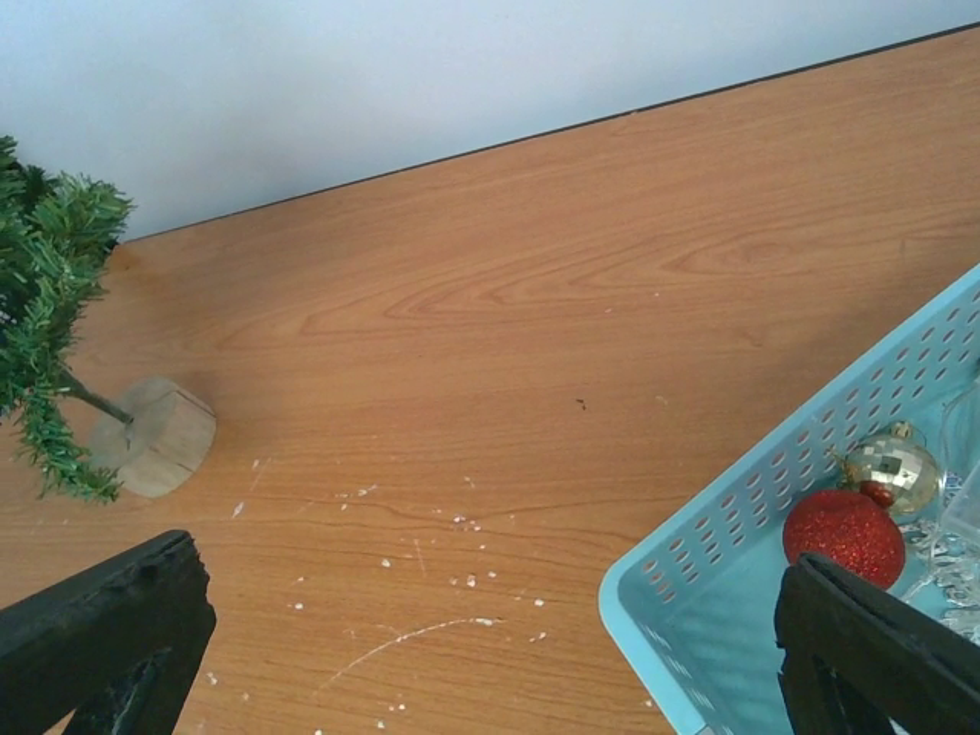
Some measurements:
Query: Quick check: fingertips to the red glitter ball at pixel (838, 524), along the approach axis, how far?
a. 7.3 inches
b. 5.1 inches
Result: b
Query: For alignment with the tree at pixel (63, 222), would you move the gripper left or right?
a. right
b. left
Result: b
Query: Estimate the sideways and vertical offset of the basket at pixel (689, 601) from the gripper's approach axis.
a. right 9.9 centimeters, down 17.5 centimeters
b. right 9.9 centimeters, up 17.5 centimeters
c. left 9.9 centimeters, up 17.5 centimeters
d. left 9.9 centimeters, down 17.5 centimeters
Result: a
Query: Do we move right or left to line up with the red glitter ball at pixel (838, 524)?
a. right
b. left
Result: a
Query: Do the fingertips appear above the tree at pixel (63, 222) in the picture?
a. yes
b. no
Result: b
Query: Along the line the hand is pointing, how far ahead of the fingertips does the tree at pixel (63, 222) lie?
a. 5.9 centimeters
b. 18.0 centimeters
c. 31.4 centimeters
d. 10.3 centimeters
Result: c
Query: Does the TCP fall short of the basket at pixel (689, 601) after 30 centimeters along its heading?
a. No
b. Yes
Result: a
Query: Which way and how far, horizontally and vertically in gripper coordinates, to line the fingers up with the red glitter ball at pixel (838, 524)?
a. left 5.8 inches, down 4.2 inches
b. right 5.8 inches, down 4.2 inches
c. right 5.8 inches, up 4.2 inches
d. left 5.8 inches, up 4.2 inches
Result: b
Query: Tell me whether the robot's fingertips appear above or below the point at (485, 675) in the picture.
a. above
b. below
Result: a
